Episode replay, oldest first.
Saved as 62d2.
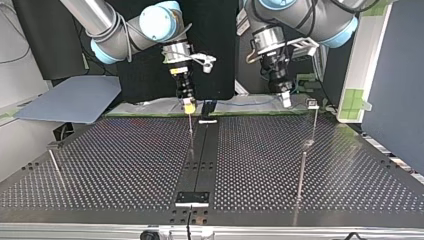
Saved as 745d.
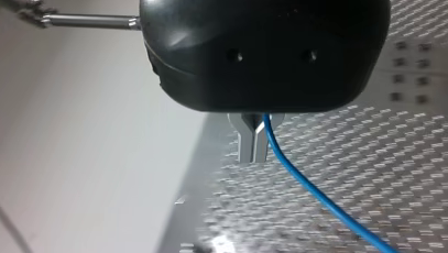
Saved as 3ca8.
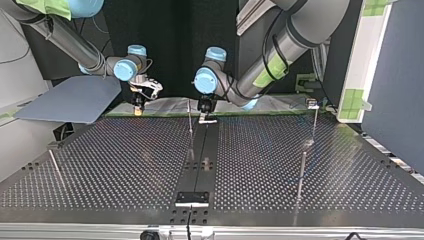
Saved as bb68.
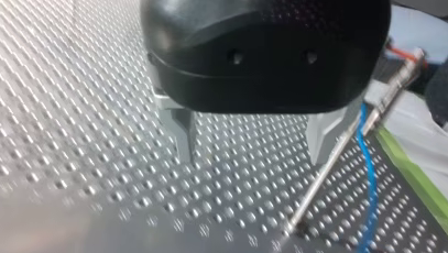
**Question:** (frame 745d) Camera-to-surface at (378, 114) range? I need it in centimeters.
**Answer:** 43.4

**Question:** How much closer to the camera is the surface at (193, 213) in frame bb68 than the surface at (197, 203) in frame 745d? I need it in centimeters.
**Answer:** 17.0

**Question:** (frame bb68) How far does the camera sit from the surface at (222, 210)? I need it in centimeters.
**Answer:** 27.8

